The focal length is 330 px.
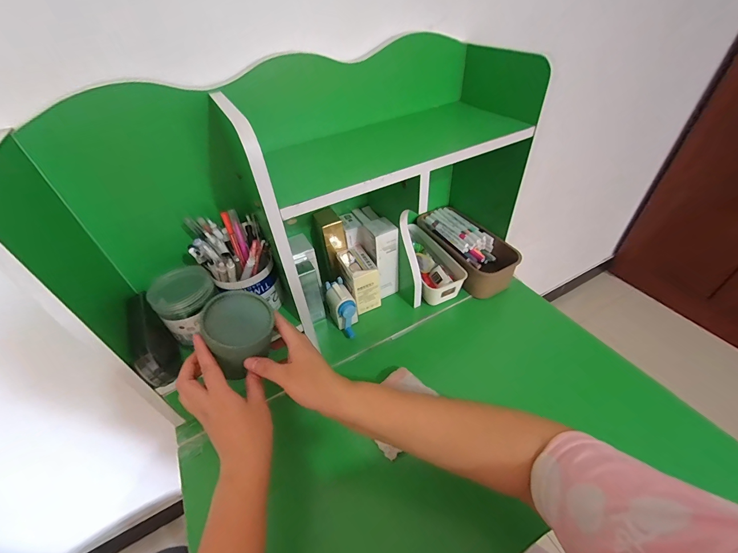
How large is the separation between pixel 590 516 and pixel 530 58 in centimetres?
57.4

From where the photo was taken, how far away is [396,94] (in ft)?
2.080

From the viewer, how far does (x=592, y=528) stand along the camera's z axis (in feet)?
0.847

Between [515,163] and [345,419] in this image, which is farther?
[515,163]

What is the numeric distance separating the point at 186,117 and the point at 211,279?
0.225m

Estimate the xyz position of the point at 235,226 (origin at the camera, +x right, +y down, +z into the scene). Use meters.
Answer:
(-0.201, -0.076, 0.494)

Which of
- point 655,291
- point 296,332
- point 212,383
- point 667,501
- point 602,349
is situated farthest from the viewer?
point 655,291

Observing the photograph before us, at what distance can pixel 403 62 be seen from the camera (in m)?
0.583

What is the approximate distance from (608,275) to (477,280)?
4.294 feet

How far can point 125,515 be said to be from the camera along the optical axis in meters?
0.910

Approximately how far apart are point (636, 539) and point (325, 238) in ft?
1.724

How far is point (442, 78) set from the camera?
605 mm

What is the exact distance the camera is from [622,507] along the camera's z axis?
0.253 metres

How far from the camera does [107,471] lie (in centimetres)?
85.4

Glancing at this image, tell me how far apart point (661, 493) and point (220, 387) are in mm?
410

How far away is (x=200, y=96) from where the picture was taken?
0.432 meters

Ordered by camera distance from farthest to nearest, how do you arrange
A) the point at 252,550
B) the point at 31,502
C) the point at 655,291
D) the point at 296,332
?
the point at 655,291
the point at 31,502
the point at 296,332
the point at 252,550

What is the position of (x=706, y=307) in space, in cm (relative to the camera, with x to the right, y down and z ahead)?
(128.1, 11.8, 124.2)

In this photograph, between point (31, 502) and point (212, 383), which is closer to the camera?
point (212, 383)

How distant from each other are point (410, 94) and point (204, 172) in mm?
405

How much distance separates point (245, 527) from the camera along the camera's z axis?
1.017 feet

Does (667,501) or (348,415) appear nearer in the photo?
(667,501)

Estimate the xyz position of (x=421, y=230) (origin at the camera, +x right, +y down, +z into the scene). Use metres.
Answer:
(0.118, -0.105, 0.742)
